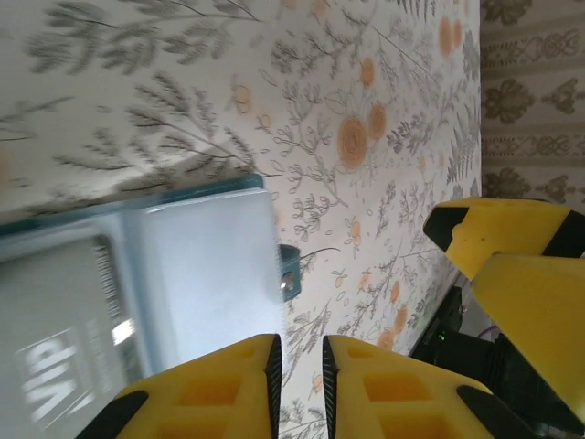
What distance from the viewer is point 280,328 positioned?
0.625 ft

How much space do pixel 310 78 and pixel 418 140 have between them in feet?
0.58

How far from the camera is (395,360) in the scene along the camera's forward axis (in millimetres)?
73

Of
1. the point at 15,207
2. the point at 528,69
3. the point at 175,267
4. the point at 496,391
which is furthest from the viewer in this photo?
the point at 528,69

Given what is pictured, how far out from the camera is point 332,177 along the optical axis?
247 mm

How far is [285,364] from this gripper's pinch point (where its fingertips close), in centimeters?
14.7

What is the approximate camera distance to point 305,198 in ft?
0.74

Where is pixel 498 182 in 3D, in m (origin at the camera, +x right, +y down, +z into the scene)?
(0.343, -0.064, 0.597)

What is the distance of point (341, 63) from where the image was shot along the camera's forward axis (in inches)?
9.48

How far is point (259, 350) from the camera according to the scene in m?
0.08

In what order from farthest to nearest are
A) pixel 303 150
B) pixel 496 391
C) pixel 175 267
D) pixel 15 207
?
pixel 496 391 > pixel 303 150 > pixel 175 267 > pixel 15 207

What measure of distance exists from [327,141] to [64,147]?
15.7 centimetres

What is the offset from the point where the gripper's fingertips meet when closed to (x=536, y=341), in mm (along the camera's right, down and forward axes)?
(63, -2, 1)

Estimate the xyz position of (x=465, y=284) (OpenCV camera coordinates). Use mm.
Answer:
(260, 99, 541)

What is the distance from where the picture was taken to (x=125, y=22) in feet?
0.44

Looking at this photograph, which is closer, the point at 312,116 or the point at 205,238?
the point at 205,238

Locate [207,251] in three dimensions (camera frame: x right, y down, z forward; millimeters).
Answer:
(-38, 14, 153)

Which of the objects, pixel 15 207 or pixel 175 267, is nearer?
pixel 15 207

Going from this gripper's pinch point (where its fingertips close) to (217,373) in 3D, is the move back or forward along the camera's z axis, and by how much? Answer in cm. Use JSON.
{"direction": "back", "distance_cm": 2.3}

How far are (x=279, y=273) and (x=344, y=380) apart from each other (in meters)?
0.12

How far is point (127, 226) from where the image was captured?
13.1 centimetres

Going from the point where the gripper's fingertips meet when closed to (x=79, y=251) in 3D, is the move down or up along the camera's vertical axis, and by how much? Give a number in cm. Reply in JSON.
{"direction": "up", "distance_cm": 2.4}

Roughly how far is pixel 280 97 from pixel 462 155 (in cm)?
35.2

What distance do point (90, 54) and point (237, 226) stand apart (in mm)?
86

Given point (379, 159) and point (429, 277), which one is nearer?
point (379, 159)

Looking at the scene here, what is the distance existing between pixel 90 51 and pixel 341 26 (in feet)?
0.55

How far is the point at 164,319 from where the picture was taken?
145 millimetres
